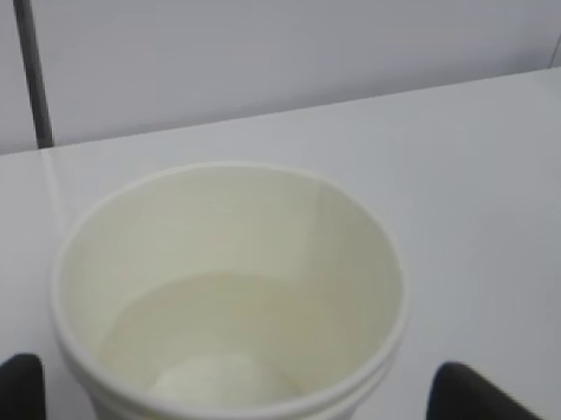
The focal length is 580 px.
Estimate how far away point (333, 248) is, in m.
0.144
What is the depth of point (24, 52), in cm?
28.4
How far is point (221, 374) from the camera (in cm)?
19.6
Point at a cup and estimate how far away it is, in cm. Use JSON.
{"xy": [229, 295], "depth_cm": 16.8}
